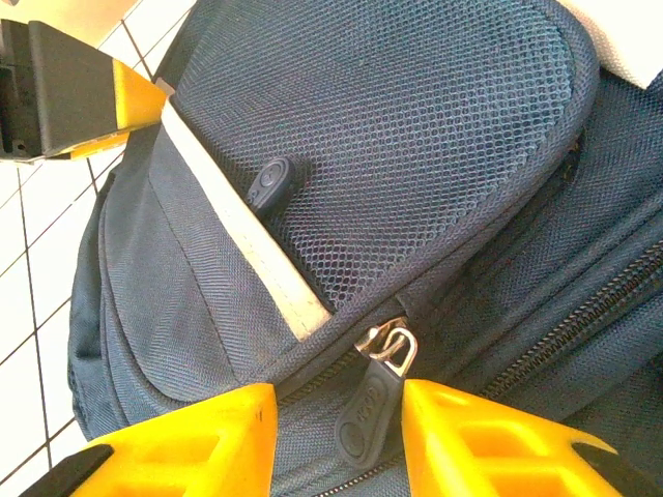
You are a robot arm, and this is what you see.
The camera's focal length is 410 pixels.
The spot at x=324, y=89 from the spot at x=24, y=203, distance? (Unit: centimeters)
~44.8 centimetres
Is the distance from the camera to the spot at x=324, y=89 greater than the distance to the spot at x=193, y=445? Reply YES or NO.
YES
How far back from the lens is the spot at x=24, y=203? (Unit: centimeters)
~43.4 centimetres
